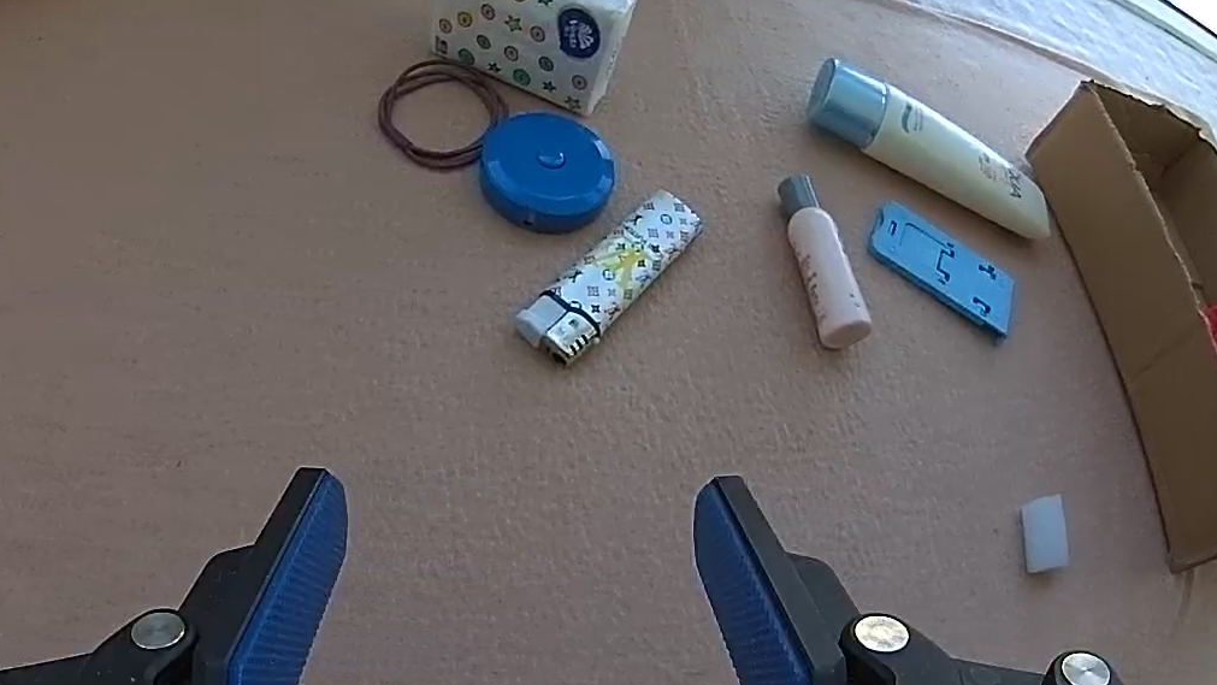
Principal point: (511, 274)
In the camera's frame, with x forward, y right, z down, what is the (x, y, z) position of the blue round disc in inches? (10.3, 0.4, -1.6)
